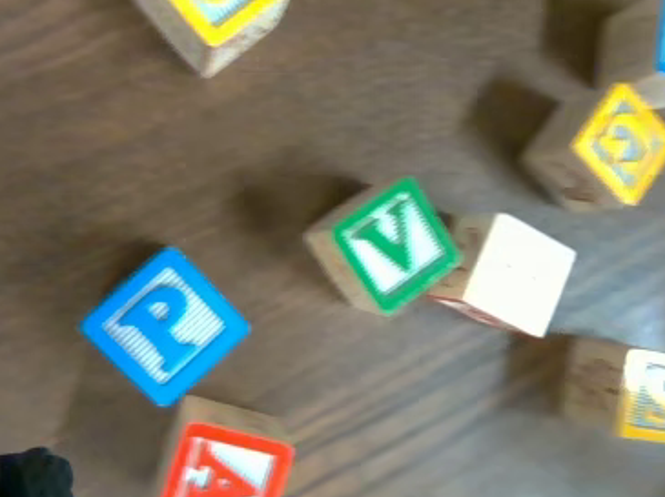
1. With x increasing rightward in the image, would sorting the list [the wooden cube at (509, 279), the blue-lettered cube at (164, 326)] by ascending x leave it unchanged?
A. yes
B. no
B
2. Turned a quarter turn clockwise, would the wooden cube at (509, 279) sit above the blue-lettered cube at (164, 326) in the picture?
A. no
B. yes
A
